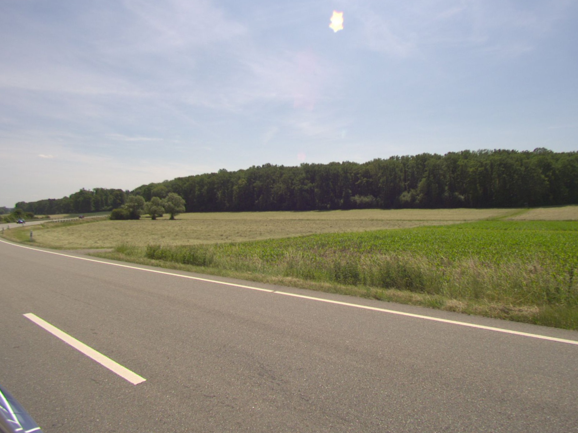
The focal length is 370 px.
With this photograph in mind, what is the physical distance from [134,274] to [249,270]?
353 centimetres

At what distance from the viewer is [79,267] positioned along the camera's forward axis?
12.5m

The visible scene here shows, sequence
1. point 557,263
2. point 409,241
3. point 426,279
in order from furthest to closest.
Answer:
1. point 409,241
2. point 557,263
3. point 426,279

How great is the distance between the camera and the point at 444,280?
8433mm

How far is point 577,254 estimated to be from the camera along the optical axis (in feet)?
58.9

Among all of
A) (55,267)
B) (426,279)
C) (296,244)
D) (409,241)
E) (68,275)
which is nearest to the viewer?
(426,279)

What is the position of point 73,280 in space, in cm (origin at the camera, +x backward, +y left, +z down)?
(-975, 568, 164)

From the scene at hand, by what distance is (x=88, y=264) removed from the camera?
1371 cm

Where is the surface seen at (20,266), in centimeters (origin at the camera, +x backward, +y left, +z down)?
(-1326, 960, 175)

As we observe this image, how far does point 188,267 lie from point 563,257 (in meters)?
17.2

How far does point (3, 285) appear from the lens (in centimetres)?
906

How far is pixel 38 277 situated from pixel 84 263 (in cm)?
382

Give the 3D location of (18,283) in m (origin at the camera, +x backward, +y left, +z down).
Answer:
(-9.25, 6.74, 1.62)

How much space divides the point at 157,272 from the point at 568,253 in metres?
19.9

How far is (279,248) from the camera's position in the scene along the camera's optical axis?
81.4 feet

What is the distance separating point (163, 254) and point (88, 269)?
4074 mm

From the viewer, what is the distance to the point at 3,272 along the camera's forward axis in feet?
37.8

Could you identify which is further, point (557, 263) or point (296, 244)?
point (296, 244)

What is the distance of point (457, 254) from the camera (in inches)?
752

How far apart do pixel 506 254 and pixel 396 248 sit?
6589 millimetres

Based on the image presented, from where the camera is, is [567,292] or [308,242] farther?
[308,242]

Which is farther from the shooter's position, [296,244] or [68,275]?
[296,244]

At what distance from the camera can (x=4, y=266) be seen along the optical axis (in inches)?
530
